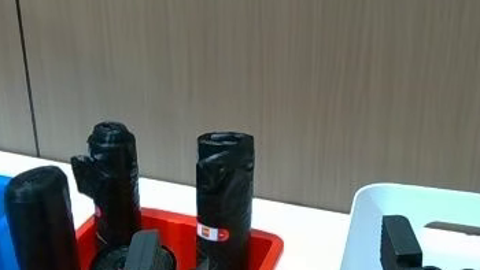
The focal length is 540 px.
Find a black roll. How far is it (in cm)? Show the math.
Location: (226, 158)
Edges: (198, 230), (248, 230)
Size in pixels = 248 − 198 = 50 px
Real size ≈ 4.1 cm
Depth = focal length × real size / size in pixels = 540 × 4.1 / 50 = 44.3 cm
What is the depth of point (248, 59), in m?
0.609
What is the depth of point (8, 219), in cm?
35.8
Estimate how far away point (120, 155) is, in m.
0.443
